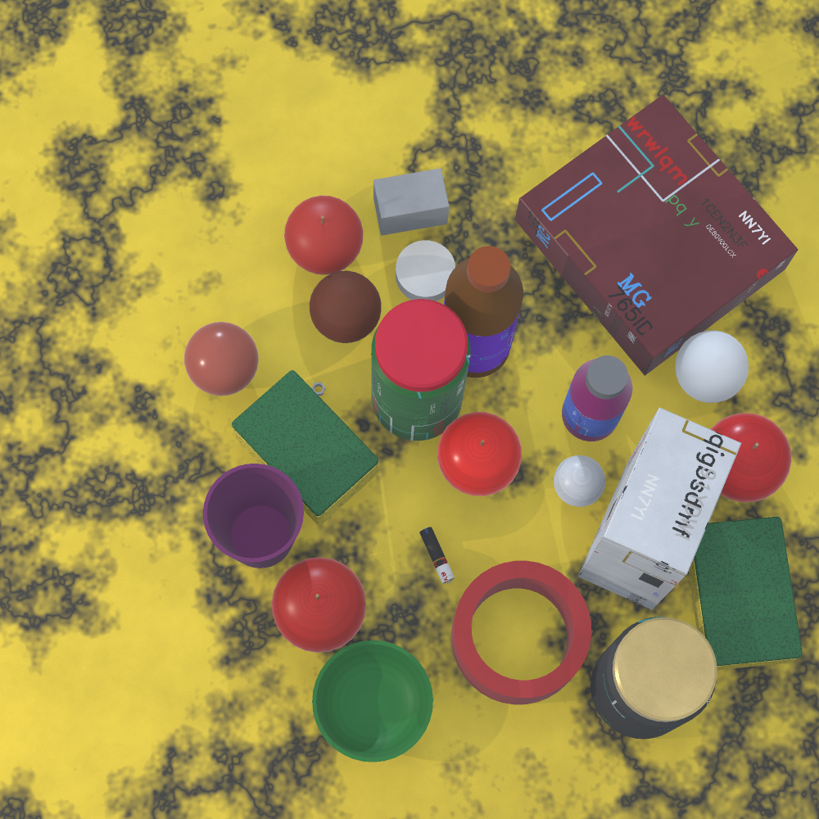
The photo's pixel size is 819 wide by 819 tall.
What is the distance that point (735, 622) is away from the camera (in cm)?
133.3

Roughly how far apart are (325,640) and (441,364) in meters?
0.224

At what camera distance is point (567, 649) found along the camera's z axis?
1.341 meters

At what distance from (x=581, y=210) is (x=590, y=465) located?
0.669ft

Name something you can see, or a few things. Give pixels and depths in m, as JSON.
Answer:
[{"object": "ball", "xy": [221, 359], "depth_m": 1.358}, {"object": "cup", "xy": [254, 514], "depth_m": 1.380}]

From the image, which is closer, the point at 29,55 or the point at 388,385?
the point at 388,385

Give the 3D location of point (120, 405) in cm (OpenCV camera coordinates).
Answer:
(-22.8, -0.3, 140.5)

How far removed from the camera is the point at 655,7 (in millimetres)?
1504

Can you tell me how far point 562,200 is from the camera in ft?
4.610

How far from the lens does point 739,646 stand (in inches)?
52.32

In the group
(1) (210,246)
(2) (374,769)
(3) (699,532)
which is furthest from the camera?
(1) (210,246)

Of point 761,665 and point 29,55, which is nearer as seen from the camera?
point 761,665

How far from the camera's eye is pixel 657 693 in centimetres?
122.9

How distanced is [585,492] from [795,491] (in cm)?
17.3

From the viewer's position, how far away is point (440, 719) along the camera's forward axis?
134.5cm

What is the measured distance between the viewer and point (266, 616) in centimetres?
136.3

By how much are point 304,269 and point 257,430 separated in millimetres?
142

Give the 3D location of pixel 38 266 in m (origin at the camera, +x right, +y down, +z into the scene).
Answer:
(-0.299, -0.115, 1.434)
